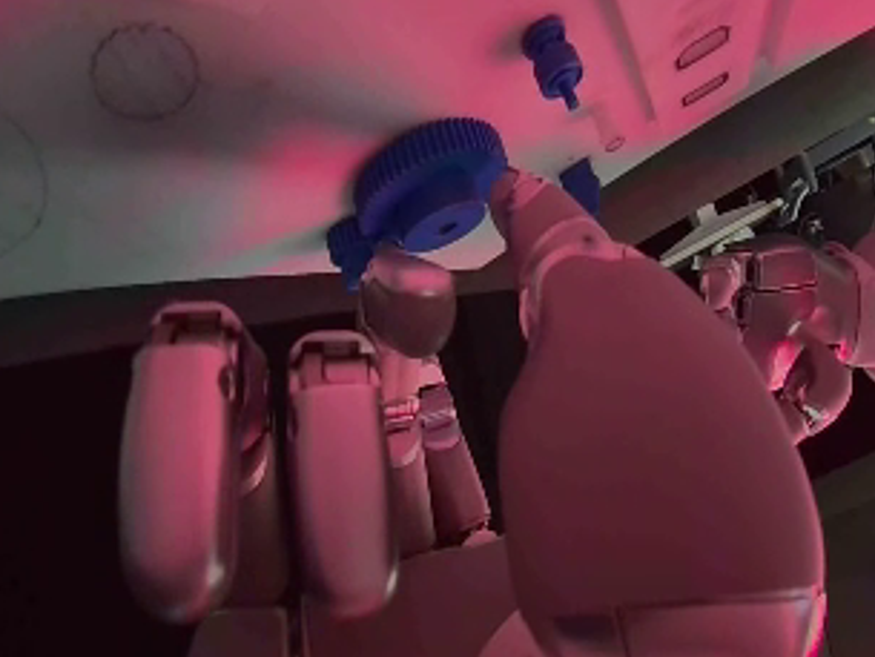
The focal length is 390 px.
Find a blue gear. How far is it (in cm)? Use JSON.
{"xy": [428, 187], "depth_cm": 12.8}
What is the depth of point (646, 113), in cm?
17.3
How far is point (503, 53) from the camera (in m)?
0.102
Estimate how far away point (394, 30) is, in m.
0.080
